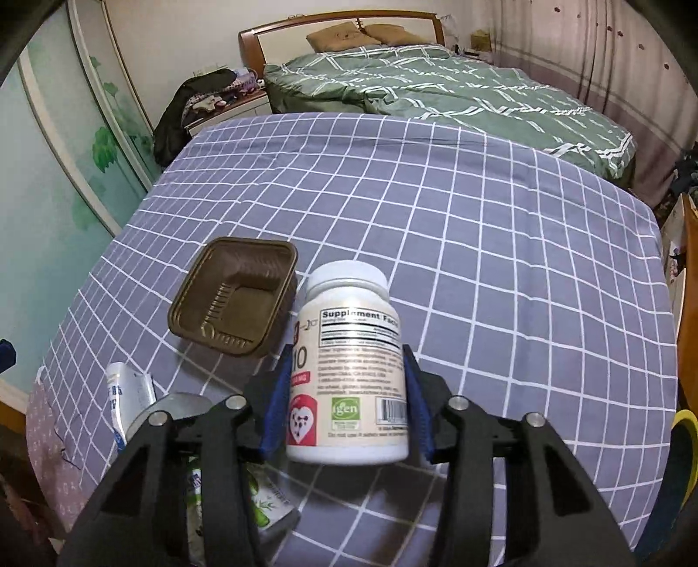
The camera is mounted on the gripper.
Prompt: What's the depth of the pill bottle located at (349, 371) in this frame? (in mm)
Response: Approx. 87 millimetres.

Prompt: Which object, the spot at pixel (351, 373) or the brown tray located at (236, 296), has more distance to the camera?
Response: The brown tray located at (236, 296).

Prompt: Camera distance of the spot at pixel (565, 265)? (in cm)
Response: Approx. 14 centimetres.

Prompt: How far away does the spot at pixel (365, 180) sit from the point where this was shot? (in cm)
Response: Approx. 22 centimetres.

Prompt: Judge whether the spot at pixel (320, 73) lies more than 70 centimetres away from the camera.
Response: Yes.

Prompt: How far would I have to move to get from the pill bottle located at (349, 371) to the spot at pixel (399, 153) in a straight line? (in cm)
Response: Approx. 21 centimetres.

